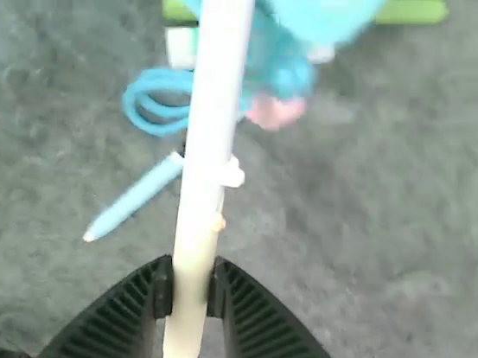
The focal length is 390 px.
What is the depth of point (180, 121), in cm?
21.6
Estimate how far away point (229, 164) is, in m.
0.114
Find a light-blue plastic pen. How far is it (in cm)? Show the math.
Location: (168, 169)
Endpoints: (126, 190), (140, 207)
Size in the image = √((140 − 126)² + (207 − 190)²) = 22 px
Physical size ≈ 1.2 cm
Depth = focal length × physical size ÷ size in the image = 390 × 1.2 ÷ 22 = 21.3 cm
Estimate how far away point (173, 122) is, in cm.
21.6
